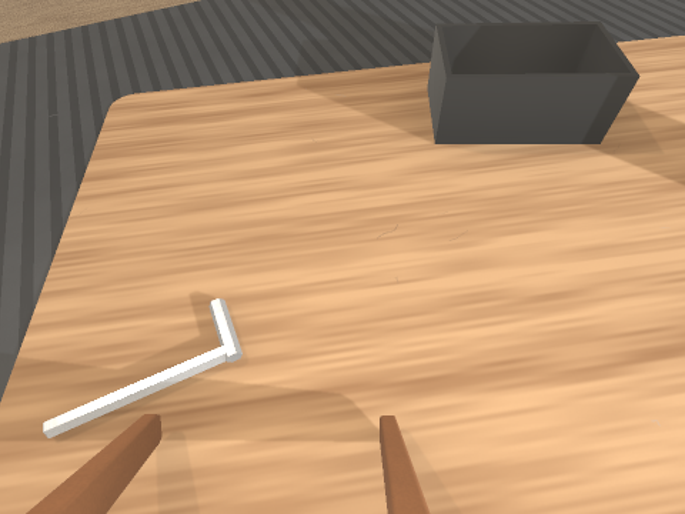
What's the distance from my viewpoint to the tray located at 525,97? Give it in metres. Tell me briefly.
Looks like 0.199 m.
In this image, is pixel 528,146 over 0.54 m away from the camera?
no
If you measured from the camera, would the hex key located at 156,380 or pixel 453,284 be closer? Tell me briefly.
The hex key located at 156,380 is closest.
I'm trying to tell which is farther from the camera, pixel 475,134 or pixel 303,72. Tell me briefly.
My answer is pixel 303,72.
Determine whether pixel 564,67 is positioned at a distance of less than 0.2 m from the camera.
no
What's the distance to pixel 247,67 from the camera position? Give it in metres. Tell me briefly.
Around 0.285 m.
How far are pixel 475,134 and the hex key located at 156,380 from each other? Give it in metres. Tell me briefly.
Straight line: 0.196 m.
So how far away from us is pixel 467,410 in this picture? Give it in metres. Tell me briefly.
Looks like 0.139 m.
